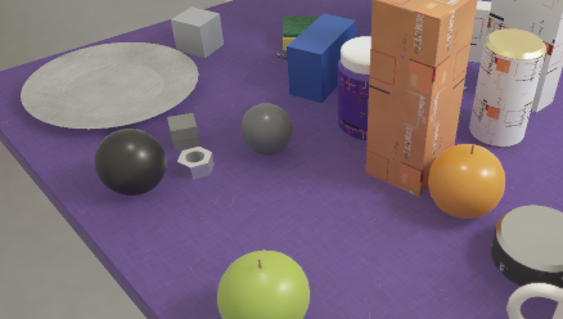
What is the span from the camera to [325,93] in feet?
2.481

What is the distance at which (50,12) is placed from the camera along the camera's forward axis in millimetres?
2721

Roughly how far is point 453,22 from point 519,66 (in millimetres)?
135

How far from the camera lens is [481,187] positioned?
1.732ft

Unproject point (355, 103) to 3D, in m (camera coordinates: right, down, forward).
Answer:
(0.082, -0.063, 0.656)

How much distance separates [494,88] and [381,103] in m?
0.143

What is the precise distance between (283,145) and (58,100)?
298mm

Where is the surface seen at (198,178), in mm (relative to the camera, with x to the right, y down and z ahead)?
(-86, 20, 649)

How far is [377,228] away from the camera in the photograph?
57.2 cm

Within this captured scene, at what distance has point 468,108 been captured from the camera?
729 mm

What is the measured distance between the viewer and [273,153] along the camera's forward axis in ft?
2.164

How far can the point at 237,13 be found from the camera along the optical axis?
3.180 ft

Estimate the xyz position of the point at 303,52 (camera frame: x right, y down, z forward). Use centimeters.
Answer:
(2.8, -12.9, 72.3)

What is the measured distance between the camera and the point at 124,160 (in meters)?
0.590

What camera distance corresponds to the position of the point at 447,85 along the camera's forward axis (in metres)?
0.548
